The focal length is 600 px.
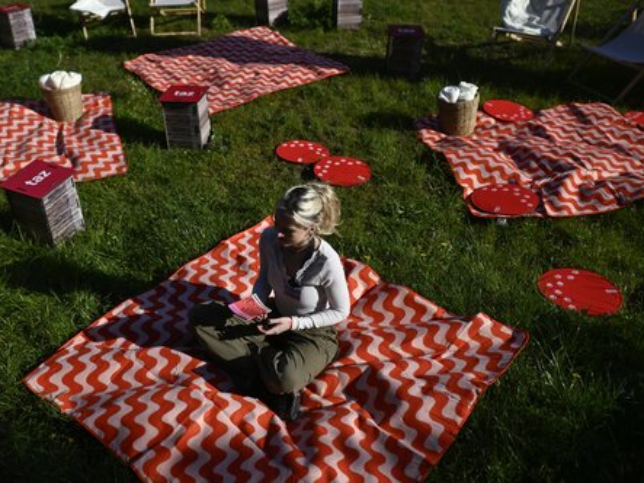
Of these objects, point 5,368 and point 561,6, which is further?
point 561,6

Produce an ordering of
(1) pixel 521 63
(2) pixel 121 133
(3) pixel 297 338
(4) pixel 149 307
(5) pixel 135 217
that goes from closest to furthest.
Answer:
(3) pixel 297 338 < (4) pixel 149 307 < (5) pixel 135 217 < (2) pixel 121 133 < (1) pixel 521 63

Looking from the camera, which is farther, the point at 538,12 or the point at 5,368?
the point at 538,12

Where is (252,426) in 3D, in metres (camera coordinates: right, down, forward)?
(-0.37, 0.97, 3.10)

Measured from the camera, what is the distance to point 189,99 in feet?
18.1

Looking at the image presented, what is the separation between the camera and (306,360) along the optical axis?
3.21 meters

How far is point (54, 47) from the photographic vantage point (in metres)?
8.26

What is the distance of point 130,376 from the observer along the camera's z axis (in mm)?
3398

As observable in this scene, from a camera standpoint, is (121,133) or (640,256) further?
(121,133)

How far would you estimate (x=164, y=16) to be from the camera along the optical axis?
9.57 meters

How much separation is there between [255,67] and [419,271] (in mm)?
4480

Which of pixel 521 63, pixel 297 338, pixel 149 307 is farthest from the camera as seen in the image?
pixel 521 63

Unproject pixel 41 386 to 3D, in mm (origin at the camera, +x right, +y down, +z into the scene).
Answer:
(-1631, 843, 3319)

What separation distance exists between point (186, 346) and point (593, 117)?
16.5ft

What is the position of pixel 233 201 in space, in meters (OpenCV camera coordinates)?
(-0.78, -0.35, 5.16)

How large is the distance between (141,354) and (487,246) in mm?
2644

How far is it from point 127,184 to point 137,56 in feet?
11.9

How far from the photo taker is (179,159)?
18.7ft

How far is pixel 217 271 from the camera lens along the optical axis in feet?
14.1

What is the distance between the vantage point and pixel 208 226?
15.7 feet

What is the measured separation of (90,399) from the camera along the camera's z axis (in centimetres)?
325

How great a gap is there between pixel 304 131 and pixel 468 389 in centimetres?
371

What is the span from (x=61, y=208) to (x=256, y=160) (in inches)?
79.5
